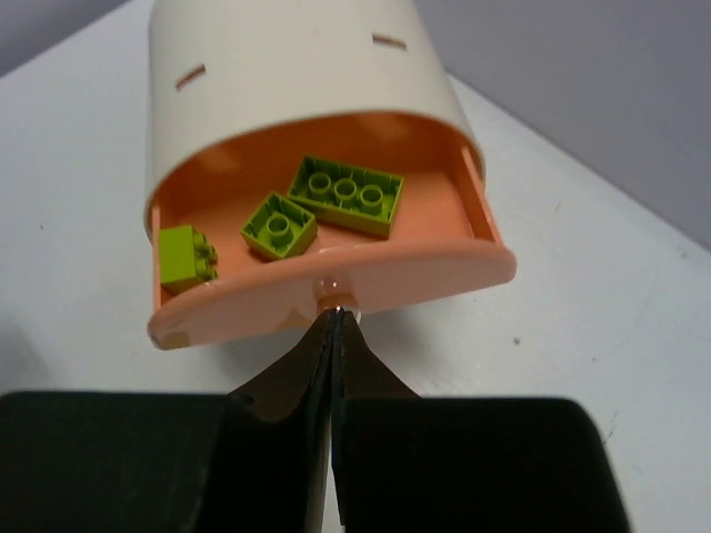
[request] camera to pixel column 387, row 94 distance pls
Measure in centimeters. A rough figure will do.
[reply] Approx. 22 cm.
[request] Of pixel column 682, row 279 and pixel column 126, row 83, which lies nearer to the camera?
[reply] Pixel column 682, row 279.
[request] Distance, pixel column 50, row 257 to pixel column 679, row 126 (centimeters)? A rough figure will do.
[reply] Approx. 65 cm.
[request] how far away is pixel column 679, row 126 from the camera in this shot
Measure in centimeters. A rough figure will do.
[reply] Approx. 39 cm.
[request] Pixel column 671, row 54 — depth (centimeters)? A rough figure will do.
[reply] Approx. 36 cm.
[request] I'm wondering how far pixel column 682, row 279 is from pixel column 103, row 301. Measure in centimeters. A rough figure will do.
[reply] Approx. 60 cm.
